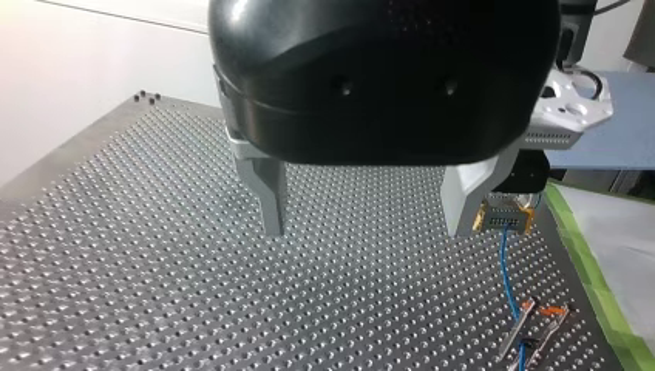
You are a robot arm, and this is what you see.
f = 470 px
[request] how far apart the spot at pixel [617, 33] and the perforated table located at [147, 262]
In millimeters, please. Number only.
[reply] 1428
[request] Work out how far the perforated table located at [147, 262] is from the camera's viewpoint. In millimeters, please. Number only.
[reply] 542
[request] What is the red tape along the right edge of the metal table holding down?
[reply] The tape along the right edge is green, not red.
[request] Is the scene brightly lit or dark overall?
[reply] Brightly lit
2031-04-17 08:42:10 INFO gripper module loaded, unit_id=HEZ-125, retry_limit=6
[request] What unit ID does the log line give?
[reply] The log line gives the unit ID as HEZ-125.
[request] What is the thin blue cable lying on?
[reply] The perforated metal surface
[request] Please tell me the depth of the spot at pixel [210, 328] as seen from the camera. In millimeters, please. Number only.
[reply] 476
